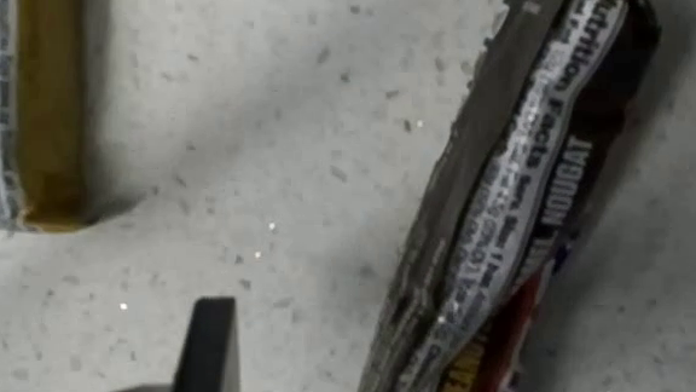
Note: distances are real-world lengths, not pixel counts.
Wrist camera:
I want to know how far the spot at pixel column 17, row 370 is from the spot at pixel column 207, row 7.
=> About 0.097 m.
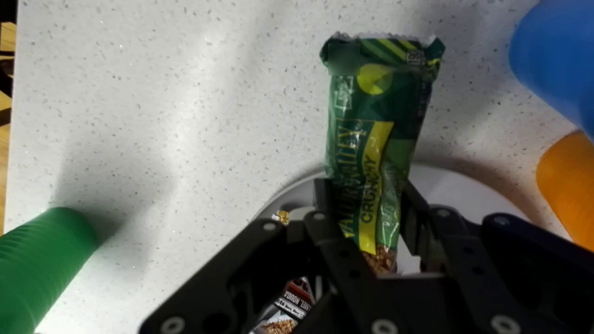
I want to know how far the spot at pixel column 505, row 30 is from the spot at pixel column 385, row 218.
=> About 0.146 m.
